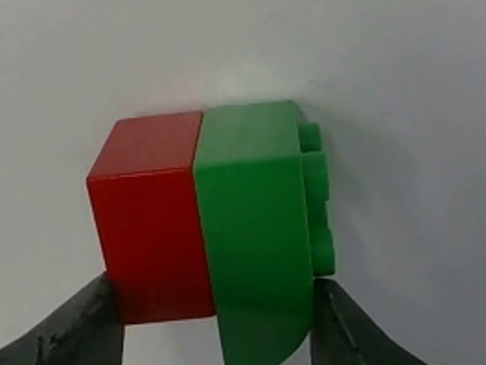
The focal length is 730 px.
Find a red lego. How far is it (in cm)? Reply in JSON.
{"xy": [142, 192], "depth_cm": 12.6}
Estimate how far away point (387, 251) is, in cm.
16.7
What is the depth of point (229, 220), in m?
0.128
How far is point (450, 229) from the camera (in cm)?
16.3
